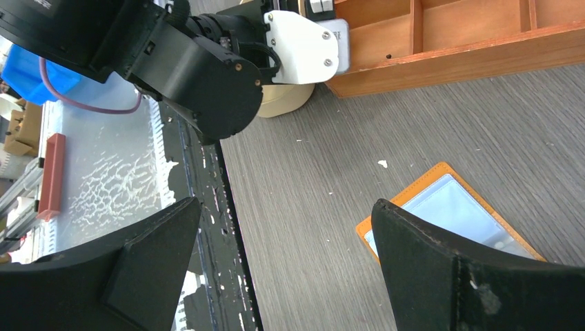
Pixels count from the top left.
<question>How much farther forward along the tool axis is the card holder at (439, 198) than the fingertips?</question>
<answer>6.2 cm.</answer>
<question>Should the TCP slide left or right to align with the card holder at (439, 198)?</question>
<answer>Right.</answer>
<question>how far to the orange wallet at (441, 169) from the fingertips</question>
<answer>18.2 cm.</answer>
